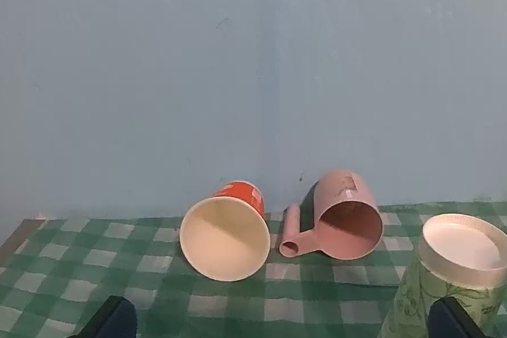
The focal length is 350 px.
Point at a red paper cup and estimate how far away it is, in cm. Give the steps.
Pixel: (224, 237)
Edge pixels: (179, 241), (266, 225)
Apparent size = √((266 - 179)² + (241 - 225)²) = 88 px
Real size ≈ 8.9 cm
Distance from the camera = focal length · real size / apparent size = 350 · 8.9 / 88 = 35.4 cm
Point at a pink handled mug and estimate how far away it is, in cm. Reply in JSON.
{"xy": [347, 229], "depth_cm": 41.1}
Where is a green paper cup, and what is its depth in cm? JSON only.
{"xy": [465, 258], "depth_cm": 16.6}
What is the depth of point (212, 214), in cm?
34.3
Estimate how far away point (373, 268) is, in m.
0.368
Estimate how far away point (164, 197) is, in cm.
44.7
